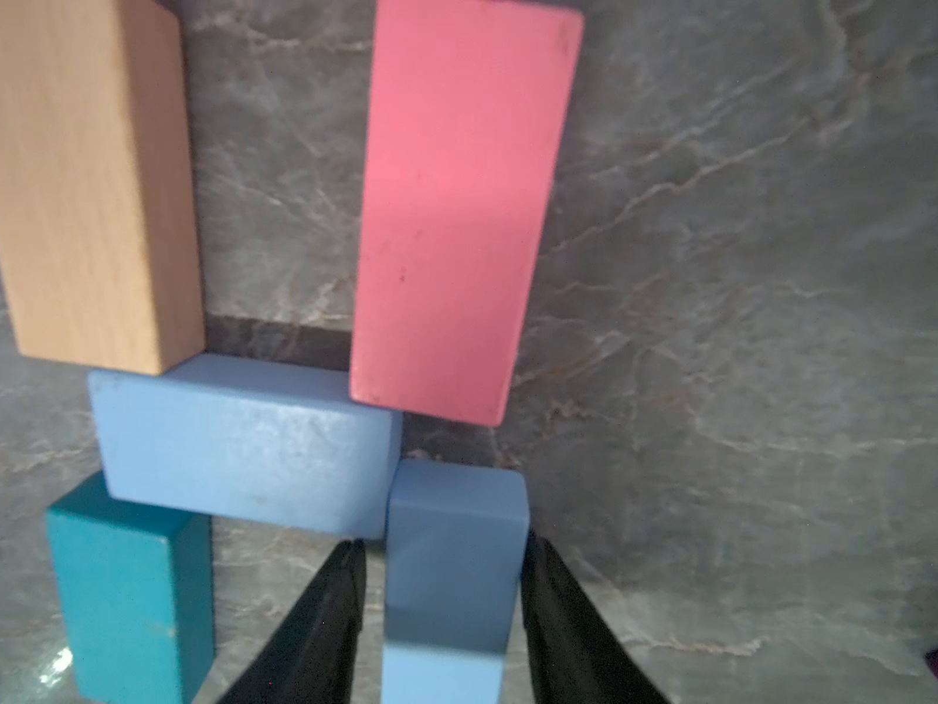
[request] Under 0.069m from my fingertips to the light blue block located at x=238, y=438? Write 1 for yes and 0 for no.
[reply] 1
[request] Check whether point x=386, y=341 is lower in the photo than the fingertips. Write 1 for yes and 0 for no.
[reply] 0.
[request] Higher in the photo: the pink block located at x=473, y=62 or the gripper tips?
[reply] The pink block located at x=473, y=62.
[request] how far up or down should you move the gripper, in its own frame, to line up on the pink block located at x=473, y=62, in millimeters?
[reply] 96mm up.
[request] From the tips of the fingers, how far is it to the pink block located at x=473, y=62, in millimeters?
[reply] ~97mm.
